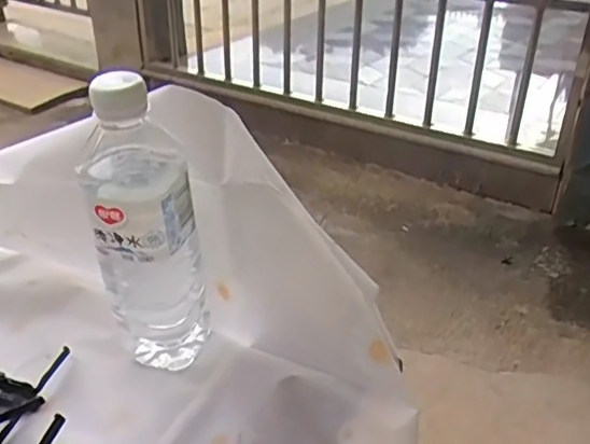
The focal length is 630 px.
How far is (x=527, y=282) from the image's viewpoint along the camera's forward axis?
1391mm

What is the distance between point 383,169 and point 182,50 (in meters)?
0.957

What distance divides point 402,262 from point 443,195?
0.998ft

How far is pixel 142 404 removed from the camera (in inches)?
17.12

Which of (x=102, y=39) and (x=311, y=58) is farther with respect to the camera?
(x=102, y=39)

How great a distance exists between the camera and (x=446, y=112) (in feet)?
6.894

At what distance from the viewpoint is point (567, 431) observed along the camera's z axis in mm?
1039

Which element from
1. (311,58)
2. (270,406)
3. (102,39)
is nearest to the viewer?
(270,406)

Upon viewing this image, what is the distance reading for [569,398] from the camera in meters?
1.098

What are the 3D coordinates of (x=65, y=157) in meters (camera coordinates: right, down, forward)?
(-0.159, -0.044, 0.434)

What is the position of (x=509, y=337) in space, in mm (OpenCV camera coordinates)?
(427, 230, 1249)

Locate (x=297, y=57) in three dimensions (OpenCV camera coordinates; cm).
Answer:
(0.9, -52.8, 201.9)

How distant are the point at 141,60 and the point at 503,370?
5.304 ft

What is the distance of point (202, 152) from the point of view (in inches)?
16.47

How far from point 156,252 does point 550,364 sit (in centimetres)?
99.5

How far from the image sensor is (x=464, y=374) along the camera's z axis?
115.6 centimetres

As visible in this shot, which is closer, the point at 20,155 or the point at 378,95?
the point at 20,155

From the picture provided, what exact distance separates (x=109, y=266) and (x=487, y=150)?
54.16 inches

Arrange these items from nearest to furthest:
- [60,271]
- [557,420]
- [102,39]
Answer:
[60,271]
[557,420]
[102,39]

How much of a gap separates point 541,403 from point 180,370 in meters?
0.833

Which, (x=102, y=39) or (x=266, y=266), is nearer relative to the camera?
(x=266, y=266)

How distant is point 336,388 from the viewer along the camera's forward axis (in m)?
0.419

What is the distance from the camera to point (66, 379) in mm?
443
